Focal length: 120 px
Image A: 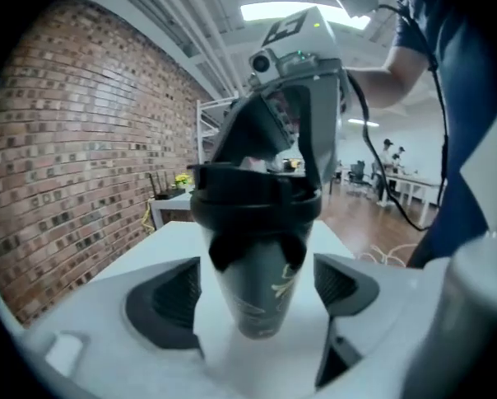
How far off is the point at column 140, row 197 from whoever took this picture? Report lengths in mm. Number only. 860
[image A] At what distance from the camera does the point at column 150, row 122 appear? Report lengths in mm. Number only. 869
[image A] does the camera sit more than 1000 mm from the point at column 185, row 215 Yes
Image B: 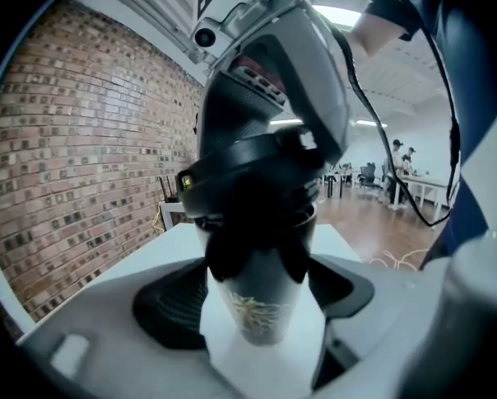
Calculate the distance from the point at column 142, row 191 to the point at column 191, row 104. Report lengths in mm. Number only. 1282
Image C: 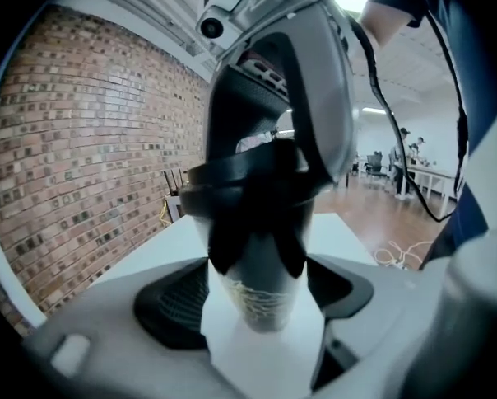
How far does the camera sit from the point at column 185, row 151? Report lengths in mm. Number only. 1294
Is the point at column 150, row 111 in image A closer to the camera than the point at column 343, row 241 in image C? No
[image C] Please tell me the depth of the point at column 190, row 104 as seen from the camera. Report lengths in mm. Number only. 1266
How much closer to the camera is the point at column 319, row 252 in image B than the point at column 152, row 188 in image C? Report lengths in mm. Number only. 624
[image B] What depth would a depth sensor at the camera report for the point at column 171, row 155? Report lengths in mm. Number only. 1131
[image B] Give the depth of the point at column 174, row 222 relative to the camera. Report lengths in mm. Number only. 1189
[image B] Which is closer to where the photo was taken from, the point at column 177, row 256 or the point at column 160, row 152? point at column 177, row 256
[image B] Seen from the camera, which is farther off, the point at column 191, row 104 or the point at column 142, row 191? point at column 191, row 104
